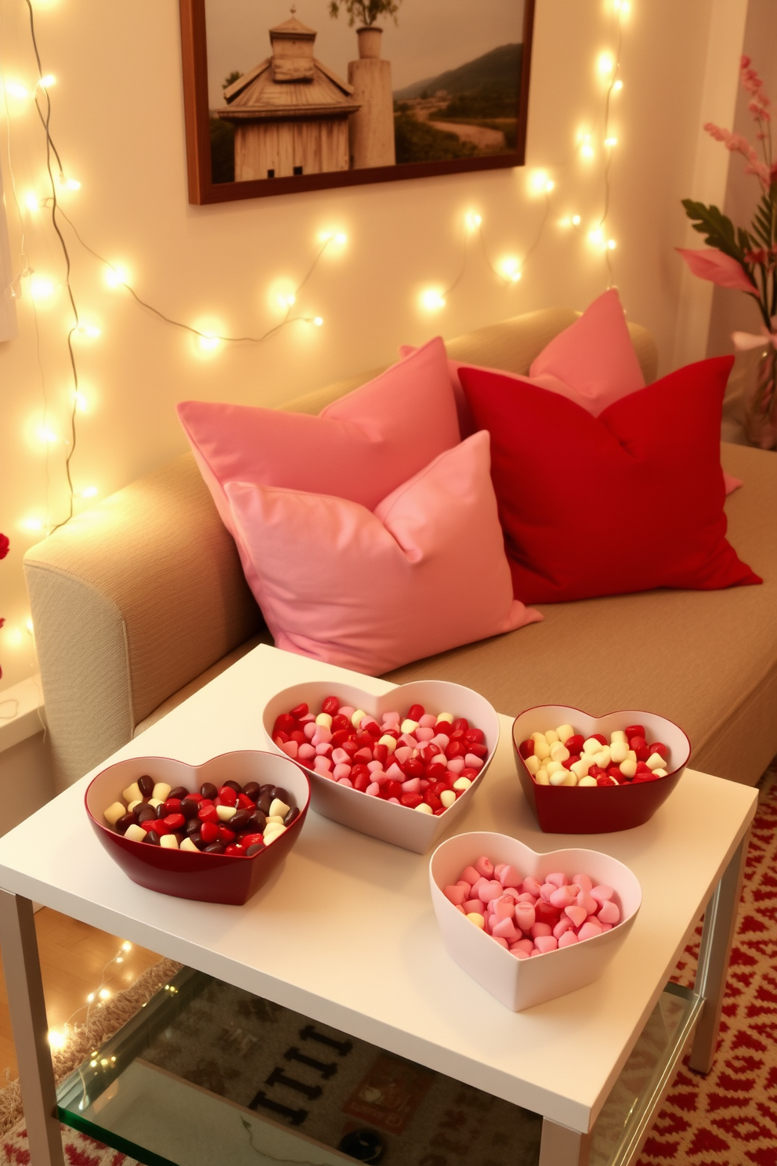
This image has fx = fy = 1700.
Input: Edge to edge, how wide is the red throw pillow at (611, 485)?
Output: 0.49 metres.
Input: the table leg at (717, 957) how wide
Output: 0.03 metres.
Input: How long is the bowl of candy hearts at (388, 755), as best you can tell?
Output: 0.26 metres.
